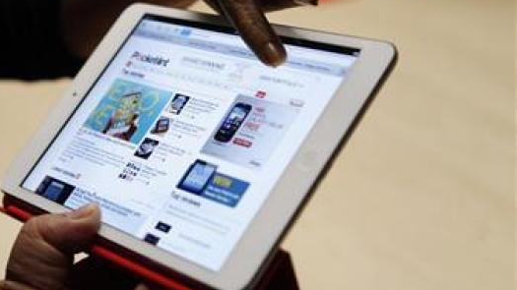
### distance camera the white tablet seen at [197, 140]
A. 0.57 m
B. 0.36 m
A

